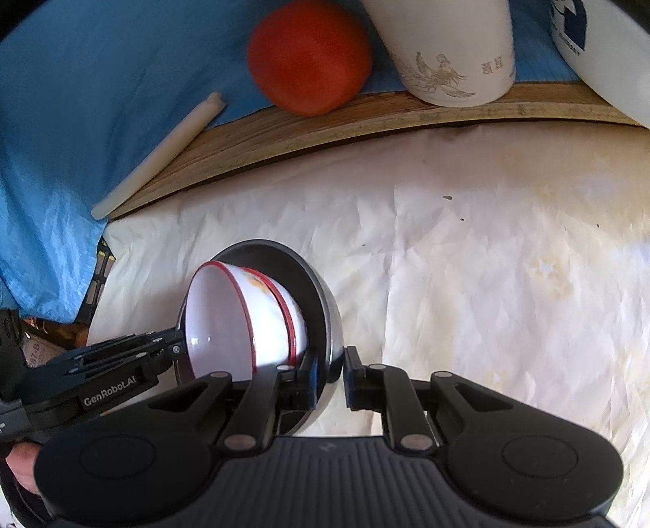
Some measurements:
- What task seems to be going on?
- Nesting or stacking bowls
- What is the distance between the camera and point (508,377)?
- roughly 13.4 cm
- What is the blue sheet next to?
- A curved wooden board
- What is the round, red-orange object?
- It looks like a tomato.
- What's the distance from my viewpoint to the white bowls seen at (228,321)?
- roughly 15.1 cm
